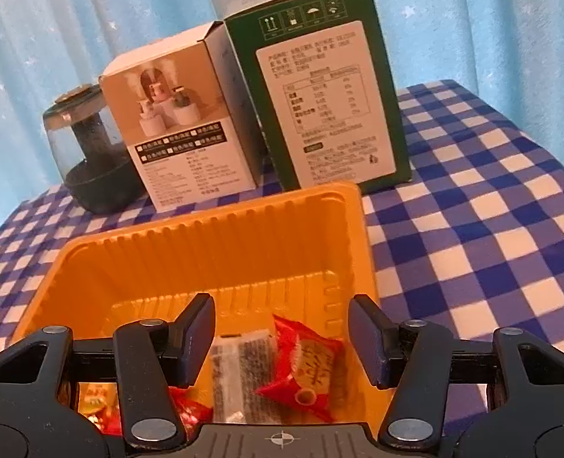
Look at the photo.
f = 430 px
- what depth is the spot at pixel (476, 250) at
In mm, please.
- 320 mm.
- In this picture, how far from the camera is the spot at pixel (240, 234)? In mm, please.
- 349 mm.
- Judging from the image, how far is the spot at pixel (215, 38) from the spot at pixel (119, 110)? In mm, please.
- 136 mm.
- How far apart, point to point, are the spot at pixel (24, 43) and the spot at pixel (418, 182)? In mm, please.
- 862 mm.
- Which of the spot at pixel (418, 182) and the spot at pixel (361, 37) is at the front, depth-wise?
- The spot at pixel (361, 37).
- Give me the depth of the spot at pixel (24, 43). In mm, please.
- 777 mm.
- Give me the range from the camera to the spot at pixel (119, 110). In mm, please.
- 463 mm.
